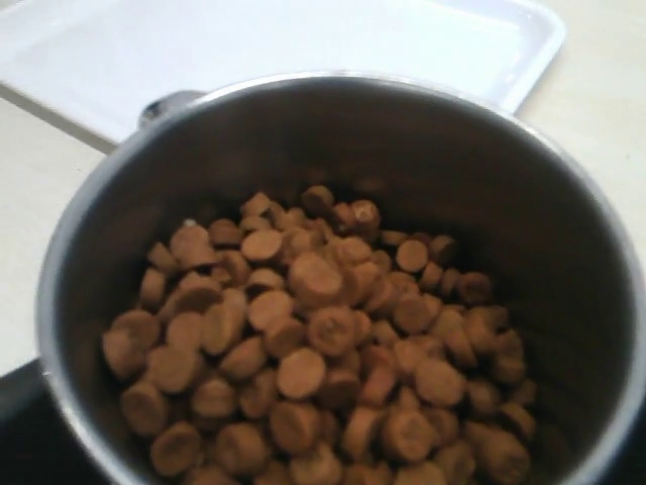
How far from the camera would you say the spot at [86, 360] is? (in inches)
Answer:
3.2
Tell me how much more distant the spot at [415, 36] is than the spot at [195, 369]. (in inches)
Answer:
6.6
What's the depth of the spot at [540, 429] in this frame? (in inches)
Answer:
3.8
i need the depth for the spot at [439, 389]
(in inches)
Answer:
3.5
